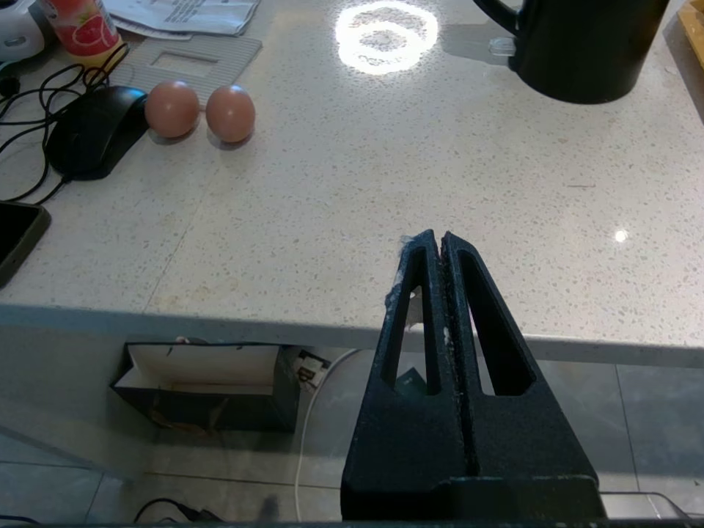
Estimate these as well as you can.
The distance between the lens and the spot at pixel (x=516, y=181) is 42.2 centimetres.
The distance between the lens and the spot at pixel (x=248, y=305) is 37.7 centimetres.
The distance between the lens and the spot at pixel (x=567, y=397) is 117.0 centimetres.
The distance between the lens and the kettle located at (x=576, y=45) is 43.7 centimetres.
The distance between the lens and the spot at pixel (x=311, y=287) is 38.0 centimetres.
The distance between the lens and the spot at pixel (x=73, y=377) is 93.9 centimetres.
